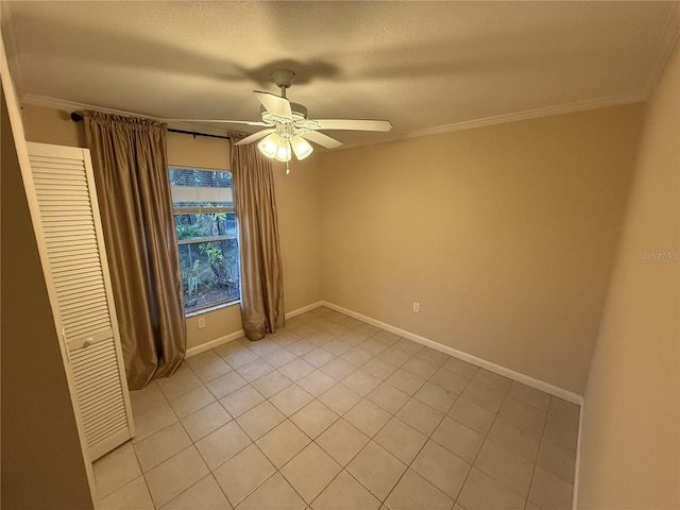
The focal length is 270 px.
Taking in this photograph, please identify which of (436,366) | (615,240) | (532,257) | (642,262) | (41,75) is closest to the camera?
(642,262)

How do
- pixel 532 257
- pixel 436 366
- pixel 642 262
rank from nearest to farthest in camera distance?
pixel 642 262 < pixel 532 257 < pixel 436 366

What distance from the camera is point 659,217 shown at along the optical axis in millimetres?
982

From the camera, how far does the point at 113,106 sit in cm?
206

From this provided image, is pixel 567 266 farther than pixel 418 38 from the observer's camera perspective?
Yes

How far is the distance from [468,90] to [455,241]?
1.38 meters

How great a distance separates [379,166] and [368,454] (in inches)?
108

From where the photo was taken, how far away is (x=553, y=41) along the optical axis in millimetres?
1203

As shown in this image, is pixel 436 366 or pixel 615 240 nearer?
pixel 615 240

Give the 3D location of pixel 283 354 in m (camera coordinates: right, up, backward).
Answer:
(-0.62, -1.09, -2.99)

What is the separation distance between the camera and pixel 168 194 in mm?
2523

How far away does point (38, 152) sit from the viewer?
4.71 ft

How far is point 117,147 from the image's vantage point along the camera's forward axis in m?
2.19

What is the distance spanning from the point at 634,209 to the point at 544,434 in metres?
1.62

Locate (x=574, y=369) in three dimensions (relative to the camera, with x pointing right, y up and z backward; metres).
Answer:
(1.92, -0.94, -2.23)

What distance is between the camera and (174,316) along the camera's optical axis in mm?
2680

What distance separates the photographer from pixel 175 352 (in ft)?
8.81

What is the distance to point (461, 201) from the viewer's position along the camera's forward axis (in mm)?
2621

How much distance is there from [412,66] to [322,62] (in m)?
0.48

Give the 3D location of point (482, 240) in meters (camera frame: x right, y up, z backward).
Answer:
(1.34, 0.13, -2.55)

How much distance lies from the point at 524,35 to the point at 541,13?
15 centimetres

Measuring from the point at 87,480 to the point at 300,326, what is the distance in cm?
271

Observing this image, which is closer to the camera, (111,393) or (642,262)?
(642,262)
